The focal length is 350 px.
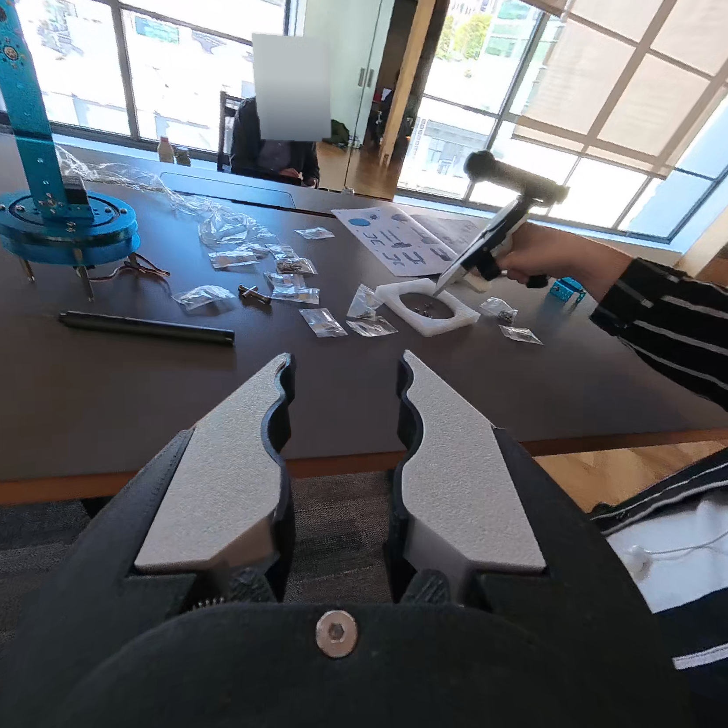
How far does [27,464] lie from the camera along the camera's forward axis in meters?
0.228

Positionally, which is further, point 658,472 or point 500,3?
point 500,3

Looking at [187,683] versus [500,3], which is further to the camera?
[500,3]

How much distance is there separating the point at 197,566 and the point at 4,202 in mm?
464

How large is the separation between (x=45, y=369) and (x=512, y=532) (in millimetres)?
376

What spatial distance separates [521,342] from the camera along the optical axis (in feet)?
1.785

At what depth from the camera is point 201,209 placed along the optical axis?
587 millimetres

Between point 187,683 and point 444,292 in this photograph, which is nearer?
point 187,683

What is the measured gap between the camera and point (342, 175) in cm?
311.7

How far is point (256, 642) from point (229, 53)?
12.793ft

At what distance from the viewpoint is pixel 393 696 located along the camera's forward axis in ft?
0.137

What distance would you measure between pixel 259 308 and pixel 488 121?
4.337m

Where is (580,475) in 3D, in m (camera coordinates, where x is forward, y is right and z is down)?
(1.778, 1.069, 0.559)

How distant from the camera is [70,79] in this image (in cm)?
274.4

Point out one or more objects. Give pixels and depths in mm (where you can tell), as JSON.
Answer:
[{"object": "person", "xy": [273, 147]}, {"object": "blue bracket", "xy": [567, 290]}, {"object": "foam square", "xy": [428, 305], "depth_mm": 561}, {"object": "table", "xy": [63, 398], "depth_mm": 273}, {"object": "black rod", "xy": [145, 325], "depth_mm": 345}]

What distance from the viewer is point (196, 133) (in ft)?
10.345

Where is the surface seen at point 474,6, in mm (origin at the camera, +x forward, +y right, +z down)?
(3147, 892, -2901)

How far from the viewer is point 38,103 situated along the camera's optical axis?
28.4cm
